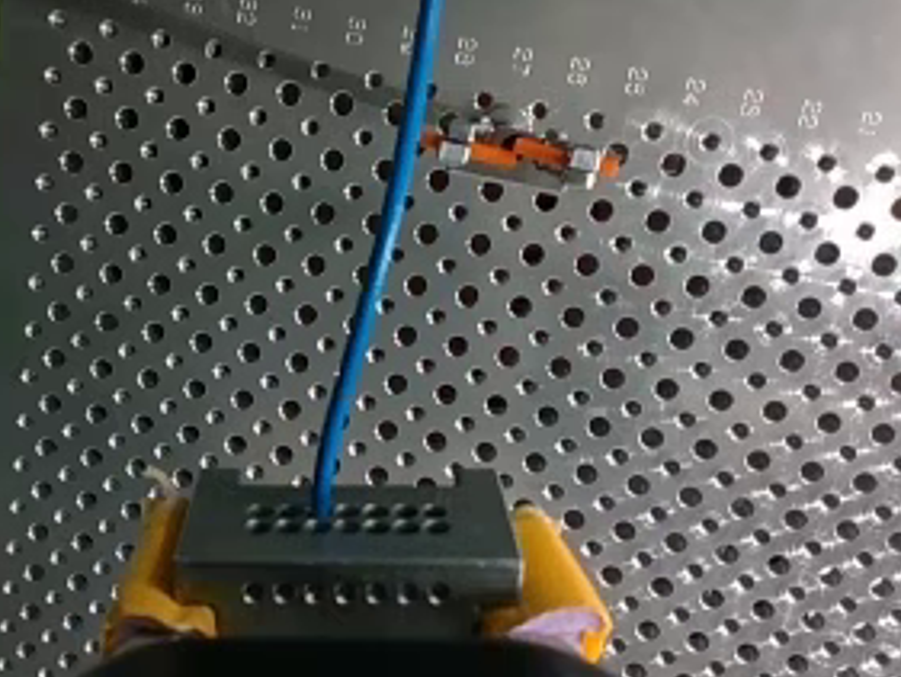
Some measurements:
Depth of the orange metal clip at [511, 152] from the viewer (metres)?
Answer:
About 0.198 m
